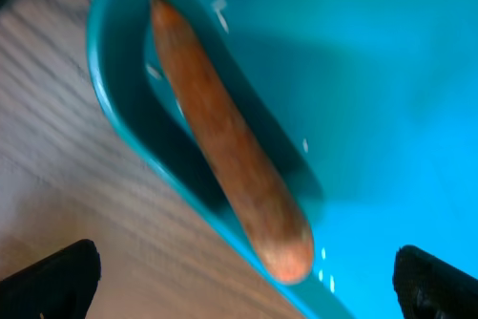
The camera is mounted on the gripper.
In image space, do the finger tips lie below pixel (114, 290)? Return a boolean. False
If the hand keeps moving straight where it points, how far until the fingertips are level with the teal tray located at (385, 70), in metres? 0.050 metres
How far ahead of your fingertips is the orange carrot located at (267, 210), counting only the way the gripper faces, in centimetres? 2.8 centimetres
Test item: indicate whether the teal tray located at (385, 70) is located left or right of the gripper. Right
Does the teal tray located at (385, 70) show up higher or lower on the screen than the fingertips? Higher
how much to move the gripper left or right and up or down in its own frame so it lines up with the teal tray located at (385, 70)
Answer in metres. 0.054 metres to the right, 0.047 metres up
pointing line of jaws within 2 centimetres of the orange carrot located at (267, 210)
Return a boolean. True
